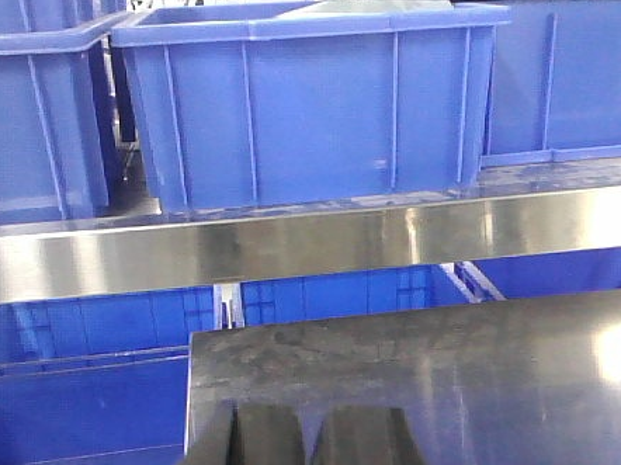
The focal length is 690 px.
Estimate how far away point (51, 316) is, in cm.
151.5
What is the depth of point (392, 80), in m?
0.634
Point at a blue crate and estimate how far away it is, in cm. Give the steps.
Position in the image: (260, 110)
Endpoints: (135, 112), (486, 90)
Span in pixels = sqrt((486 - 135)^2 + (112 - 90)^2) = 352 px
Actual span: about 32.5 cm
Distance from the camera = focal length * actual span / span in pixels = 690 * 32.5 / 352 = 63.7 cm
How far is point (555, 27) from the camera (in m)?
0.731
